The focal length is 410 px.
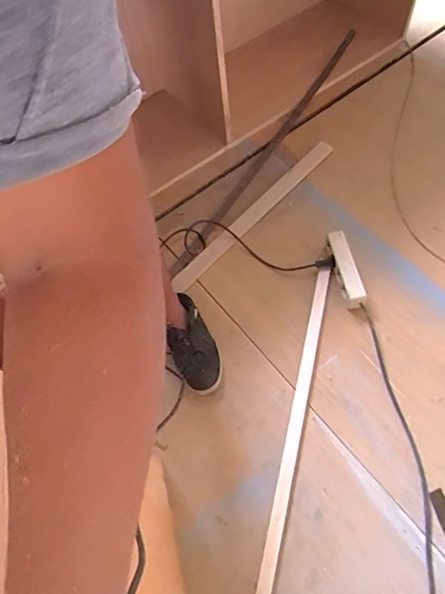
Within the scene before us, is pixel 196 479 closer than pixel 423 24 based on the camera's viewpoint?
Yes

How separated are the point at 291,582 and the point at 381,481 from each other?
10.34 inches

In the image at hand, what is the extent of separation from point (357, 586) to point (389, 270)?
697 mm

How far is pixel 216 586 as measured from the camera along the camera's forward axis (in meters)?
0.794

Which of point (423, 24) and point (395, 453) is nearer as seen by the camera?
point (395, 453)

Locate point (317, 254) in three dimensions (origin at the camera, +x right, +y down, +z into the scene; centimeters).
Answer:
(25.1, -11.3, 108.5)

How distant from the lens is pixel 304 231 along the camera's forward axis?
3.747ft

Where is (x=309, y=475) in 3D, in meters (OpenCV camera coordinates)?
(0.183, 0.378, 0.865)

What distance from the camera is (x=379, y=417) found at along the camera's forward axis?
2.957ft

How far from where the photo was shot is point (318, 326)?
3.282 feet

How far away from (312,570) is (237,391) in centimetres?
37.0

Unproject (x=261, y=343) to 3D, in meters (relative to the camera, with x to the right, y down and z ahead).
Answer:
(0.095, 0.114, 0.999)

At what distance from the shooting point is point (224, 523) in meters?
0.830

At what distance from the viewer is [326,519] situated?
2.700ft

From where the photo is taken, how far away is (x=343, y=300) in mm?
1019

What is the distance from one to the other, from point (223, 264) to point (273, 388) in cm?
35.7

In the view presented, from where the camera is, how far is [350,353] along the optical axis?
0.964 meters

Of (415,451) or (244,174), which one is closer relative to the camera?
(415,451)

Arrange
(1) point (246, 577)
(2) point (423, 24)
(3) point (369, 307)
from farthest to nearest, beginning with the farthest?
1. (2) point (423, 24)
2. (3) point (369, 307)
3. (1) point (246, 577)

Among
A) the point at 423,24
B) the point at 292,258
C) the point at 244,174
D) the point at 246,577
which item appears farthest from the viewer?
the point at 423,24

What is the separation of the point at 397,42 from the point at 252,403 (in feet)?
4.308

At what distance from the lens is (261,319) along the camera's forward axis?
1024 mm

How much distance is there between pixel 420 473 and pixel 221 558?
0.444 metres
